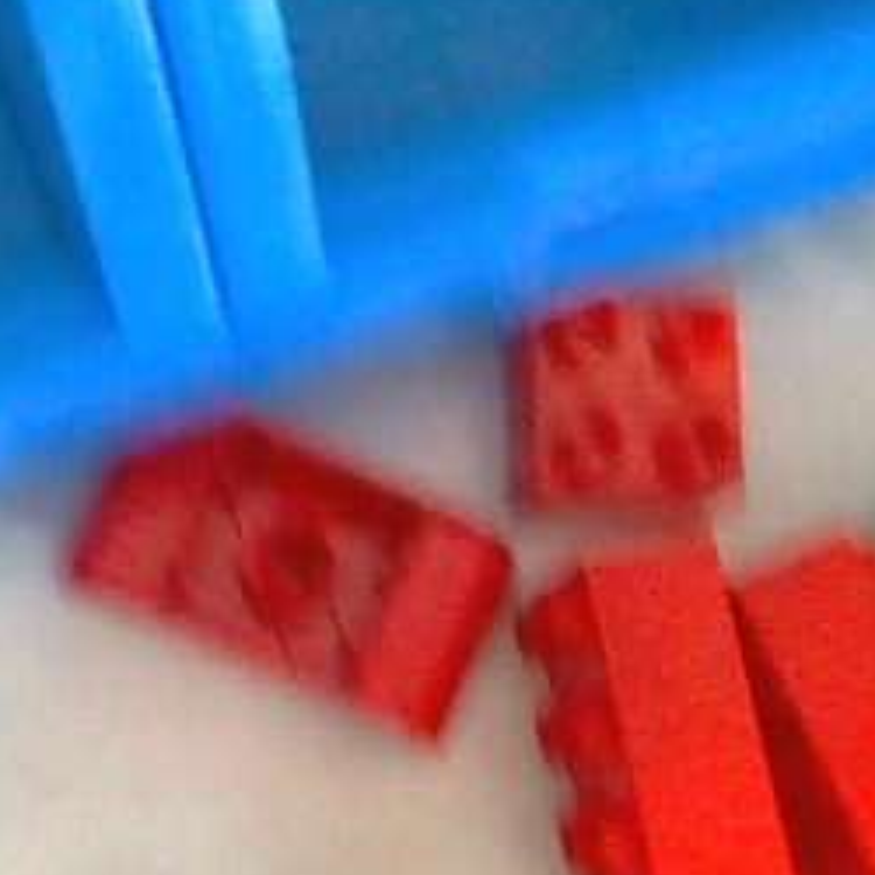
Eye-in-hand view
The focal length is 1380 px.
<question>With the camera held level facing north, which way from centre lies the red studded plastic brick at (229, 533), east or west?</question>
<answer>west</answer>
<question>Moving the red studded plastic brick at (229, 533) away from the photo's centre by pushing: which side is the pusher on, right or left?</question>
<answer>right</answer>
